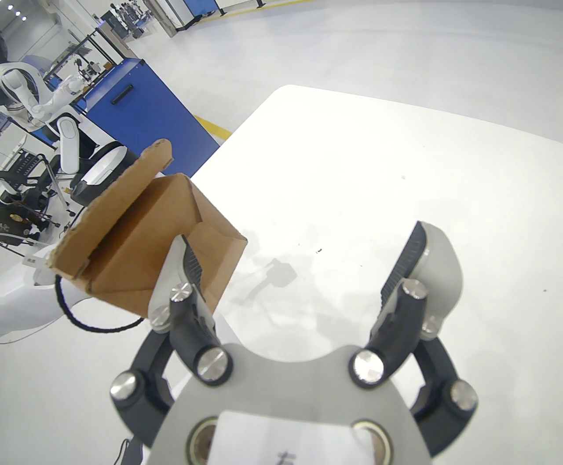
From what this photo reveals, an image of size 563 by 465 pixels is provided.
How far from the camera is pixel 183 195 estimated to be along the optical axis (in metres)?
0.13

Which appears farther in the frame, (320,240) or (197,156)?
(197,156)

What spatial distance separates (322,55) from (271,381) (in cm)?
263.8

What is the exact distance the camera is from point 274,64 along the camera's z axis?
91.24 inches

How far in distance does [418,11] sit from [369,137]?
2.49 meters

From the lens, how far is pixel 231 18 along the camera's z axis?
389.8 cm

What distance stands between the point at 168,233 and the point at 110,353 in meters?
1.66

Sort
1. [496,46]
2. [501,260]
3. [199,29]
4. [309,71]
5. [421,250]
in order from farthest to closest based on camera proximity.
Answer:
[199,29] → [309,71] → [496,46] → [501,260] → [421,250]

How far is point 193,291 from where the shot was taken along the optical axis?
84mm

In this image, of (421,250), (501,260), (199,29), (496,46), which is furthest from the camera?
(199,29)

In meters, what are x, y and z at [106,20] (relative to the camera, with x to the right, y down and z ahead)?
(-4.034, -4.428, 4.053)

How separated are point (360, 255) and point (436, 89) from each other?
5.221 ft

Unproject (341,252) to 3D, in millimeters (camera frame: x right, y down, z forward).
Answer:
(93, 53, 370)

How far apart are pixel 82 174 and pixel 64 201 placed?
1317mm

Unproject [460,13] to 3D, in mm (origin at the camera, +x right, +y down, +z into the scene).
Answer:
(1451, -1778, 1640)

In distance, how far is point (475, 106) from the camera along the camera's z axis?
1.19m

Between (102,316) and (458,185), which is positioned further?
(102,316)

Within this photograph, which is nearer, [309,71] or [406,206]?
[406,206]

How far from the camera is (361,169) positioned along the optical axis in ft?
1.42

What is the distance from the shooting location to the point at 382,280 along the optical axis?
1.074 ft

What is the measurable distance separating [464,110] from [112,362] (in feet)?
8.33

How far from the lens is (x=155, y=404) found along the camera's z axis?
0.198 ft

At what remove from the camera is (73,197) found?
1.92 metres
